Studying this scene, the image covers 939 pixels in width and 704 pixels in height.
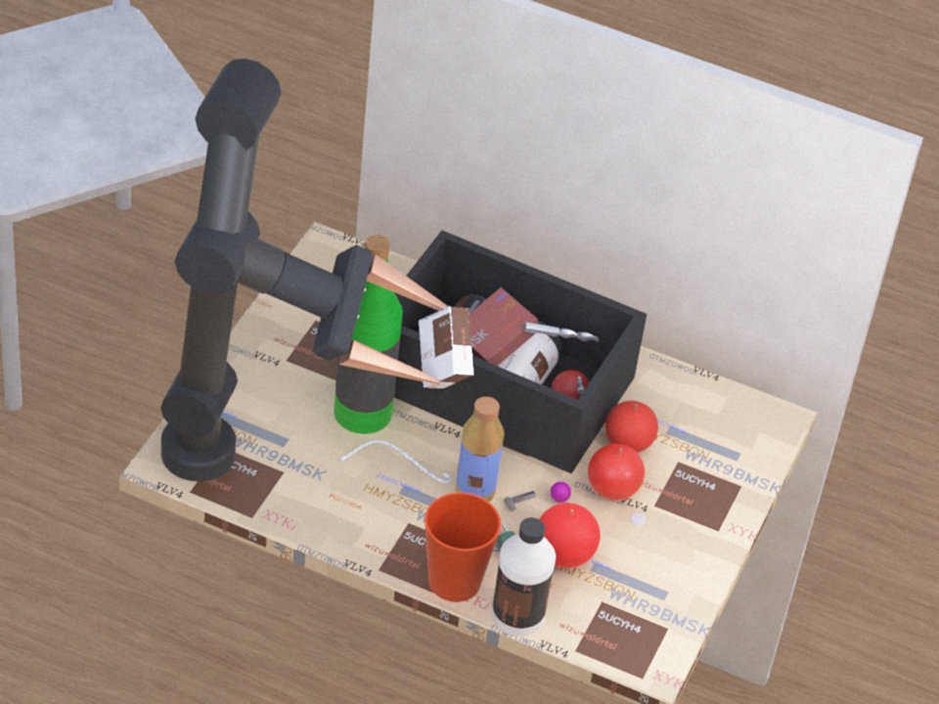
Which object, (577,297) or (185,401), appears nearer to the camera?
(185,401)

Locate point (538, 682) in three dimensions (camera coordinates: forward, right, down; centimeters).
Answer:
(399.2, 10.9, 52.4)

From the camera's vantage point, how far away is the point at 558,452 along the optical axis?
10.528 feet

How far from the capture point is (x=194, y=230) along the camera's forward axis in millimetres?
2777

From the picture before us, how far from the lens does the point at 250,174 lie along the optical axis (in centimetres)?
277.1

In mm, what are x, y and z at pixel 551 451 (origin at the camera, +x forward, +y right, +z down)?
(3215, 104, 126)

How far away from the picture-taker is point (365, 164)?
11.983 ft

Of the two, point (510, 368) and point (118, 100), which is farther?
point (118, 100)

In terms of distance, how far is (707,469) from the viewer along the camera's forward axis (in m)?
3.251

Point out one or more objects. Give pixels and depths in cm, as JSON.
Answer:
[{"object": "bottle", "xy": [523, 580], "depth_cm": 295.8}]

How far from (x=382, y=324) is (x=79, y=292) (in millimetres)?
1523

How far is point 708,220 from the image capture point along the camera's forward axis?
3.444 m

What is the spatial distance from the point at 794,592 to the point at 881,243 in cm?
98.9

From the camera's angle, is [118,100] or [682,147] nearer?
[682,147]

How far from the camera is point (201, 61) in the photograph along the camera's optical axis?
4.992 m

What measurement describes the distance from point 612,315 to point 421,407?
276 mm

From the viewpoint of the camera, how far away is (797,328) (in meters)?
3.502

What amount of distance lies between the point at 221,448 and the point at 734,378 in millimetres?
833
